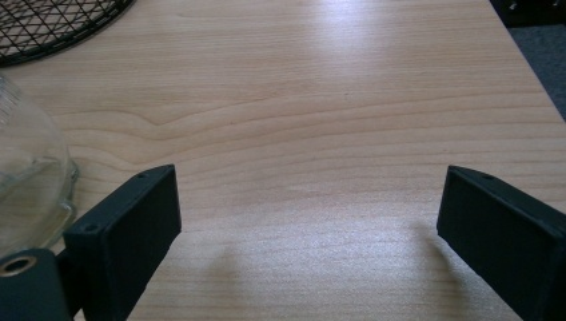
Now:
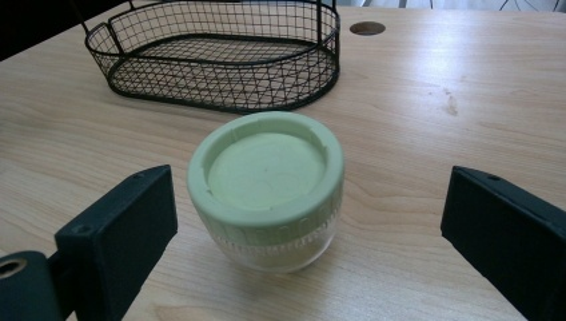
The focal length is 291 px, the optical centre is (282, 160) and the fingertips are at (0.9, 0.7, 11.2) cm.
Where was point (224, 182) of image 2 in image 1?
out of view
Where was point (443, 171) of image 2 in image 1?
[251, 69]
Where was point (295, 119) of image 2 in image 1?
out of view
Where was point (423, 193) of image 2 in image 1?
[222, 102]
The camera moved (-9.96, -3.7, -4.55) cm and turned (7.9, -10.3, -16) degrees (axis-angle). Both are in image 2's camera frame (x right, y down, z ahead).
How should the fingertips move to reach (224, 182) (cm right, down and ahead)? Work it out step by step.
In image 1: out of view, so can't triangulate
Estimated depth ≈ 15.0 cm
Right of the camera = (x - centre x) × depth / focal length = (224 - 282) × 15.0 / 291 = -3.0 cm
Down from the camera = (y - centre y) × depth / focal length = (182 - 160) × 15.0 / 291 = 1.1 cm
From the fingertips = (right, down, depth) - fingertips = (-3.0, 1.1, 15.0) - (0.9, 0.7, 11.2) = (-3.9, 0.4, 3.8) cm
If I closed now, would that point be between the fingertips? no
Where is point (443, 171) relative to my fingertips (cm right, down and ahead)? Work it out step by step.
In image 1: (251, 69)
Lens distortion: small
Corrected for the turn = (251, 69) rotated by (-7.9, 10.3, 16) degrees = (323, 113)
Shift in x = 323 - 443 = -120 px
Pixels from centre = 323 - 282 = 41 px
Depth = (focal length × move right - pixels from centre × move ahead) / shift = (291 × (-9.96) - 41 × (-4.55)) / (-120) = (-2898.36 - (-186.55)) / (-120) = -2711.81 / (-120) = 22.6 cm
Right of the camera = (x - centre x) × depth / focal length = (443 - 282) × 22.6 / 291 = 12.5 cm
Down from the camera = (y - centre y) × depth / focal length = (171 - 160) × 22.6 / 291 = 0.9 cm
From the fingertips = (right, down, depth) - fingertips = (12.5, 0.9, 22.6) - (0.9, 0.7, 11.2) = (11.6, 0.2, 11.4) cm
If I closed now, would that point be between the fingertips? no
